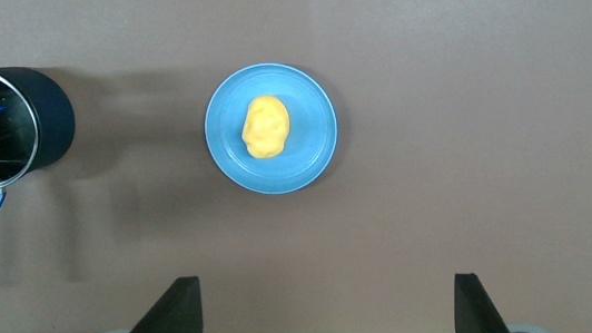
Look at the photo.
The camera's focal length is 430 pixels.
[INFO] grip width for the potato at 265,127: 0.06 m
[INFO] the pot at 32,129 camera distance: 0.63 m
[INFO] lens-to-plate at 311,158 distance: 0.66 m
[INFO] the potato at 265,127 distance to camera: 0.61 m
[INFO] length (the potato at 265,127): 0.09 m
